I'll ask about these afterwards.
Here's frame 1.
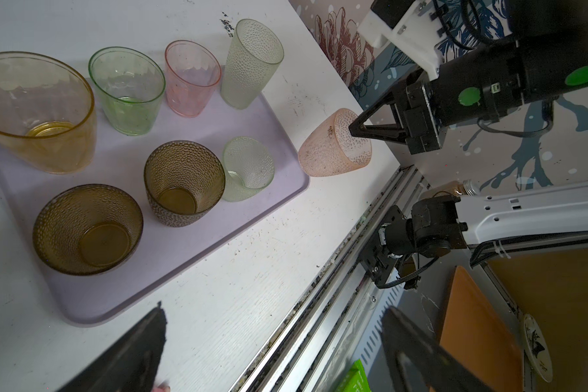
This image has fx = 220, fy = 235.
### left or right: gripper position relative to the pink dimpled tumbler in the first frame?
Right

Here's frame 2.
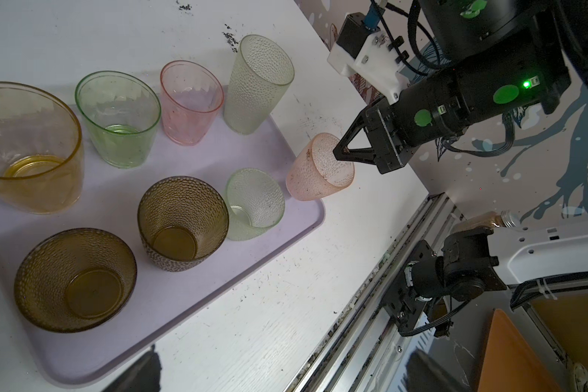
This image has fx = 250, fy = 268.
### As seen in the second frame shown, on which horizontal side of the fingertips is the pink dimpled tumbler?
Left

